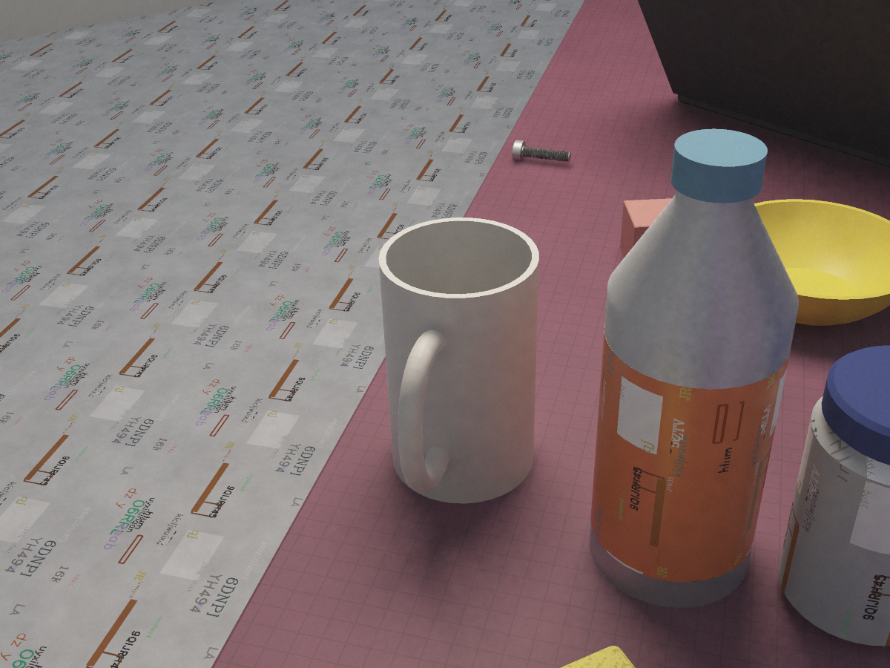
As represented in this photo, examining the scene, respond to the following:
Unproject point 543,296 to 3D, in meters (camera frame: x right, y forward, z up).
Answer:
(0.058, 0.620, 0.022)

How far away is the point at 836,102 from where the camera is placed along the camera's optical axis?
728 mm

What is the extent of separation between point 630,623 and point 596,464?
0.064m

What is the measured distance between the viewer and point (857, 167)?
0.752m

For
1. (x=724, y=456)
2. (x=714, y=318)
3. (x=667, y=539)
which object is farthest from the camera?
(x=667, y=539)

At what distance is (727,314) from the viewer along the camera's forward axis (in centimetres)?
35.0

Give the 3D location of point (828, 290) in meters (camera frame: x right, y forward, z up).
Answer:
(0.223, 0.610, 0.025)

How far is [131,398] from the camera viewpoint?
1.668m

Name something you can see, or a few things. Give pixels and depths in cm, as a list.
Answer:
- bottle (691,382): 36.1 cm
- bolt (538,153): 76.5 cm

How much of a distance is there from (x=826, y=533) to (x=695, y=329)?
0.098 meters

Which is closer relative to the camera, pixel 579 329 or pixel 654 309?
pixel 654 309

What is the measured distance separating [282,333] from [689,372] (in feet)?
4.904

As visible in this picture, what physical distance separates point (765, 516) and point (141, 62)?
2.815 metres

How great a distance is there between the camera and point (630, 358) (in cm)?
37.1

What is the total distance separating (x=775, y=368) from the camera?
14.46 inches

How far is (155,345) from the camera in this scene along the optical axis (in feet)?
5.868

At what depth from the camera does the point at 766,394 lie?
1.217 feet

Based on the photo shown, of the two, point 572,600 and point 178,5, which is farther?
point 178,5
